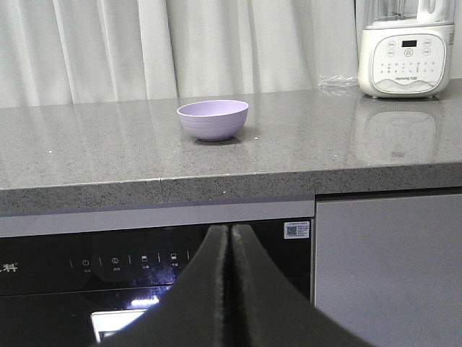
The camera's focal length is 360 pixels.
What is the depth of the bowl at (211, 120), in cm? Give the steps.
True size ≈ 11.8 cm
Opposite edges: (180, 120), (245, 120)
Apparent size = 245 − 180 = 65 px
Distance from the camera = focal length × true size ÷ apparent size = 360 × 11.8 ÷ 65 = 65.4 cm
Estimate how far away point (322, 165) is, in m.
0.528
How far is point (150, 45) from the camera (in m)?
1.067
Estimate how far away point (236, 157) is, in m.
0.583
